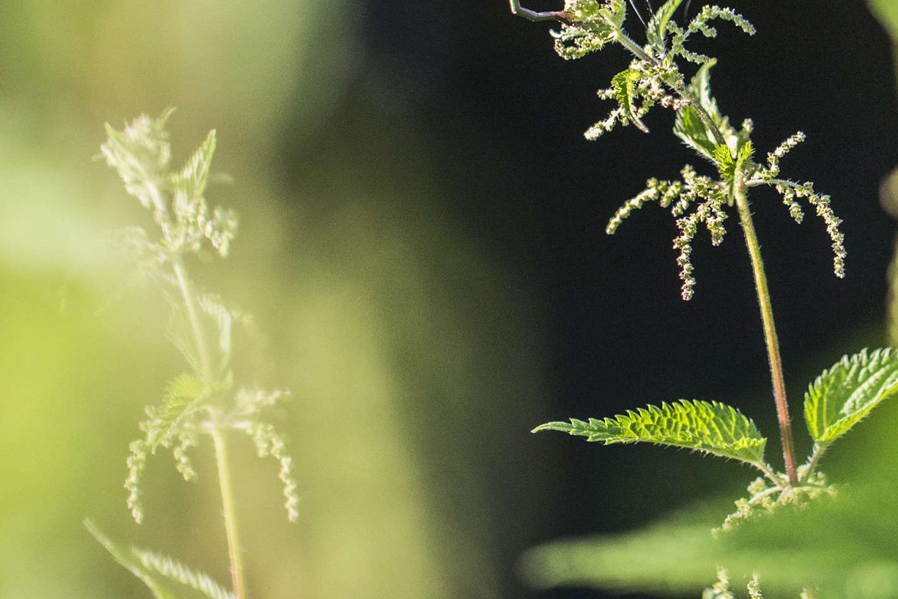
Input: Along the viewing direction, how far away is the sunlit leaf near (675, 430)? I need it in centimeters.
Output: 28.3 cm
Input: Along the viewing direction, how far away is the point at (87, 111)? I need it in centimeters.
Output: 44.9 cm
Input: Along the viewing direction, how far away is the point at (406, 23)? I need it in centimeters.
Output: 43.3 cm
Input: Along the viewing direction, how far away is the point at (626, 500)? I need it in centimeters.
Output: 42.4 cm
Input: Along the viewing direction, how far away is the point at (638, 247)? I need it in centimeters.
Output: 40.1 cm
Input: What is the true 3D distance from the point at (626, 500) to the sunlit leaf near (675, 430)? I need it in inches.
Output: 5.7 in
